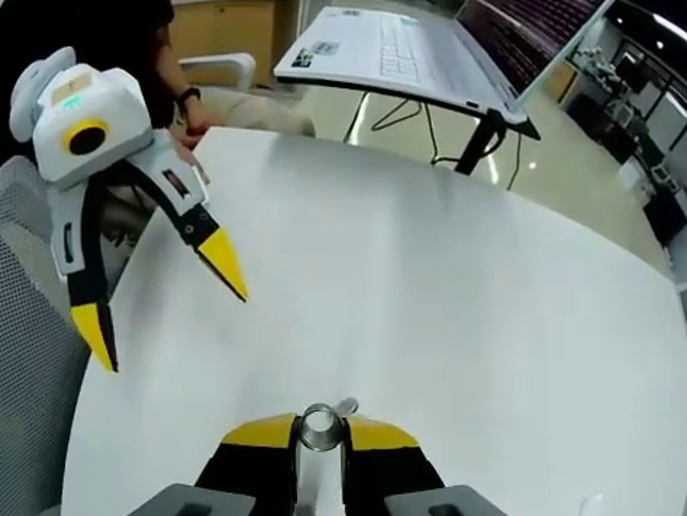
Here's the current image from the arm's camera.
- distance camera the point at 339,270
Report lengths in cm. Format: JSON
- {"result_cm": 30.1}
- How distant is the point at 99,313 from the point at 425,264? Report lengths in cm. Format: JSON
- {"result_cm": 30.0}
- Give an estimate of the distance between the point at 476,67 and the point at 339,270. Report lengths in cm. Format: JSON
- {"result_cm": 31.8}
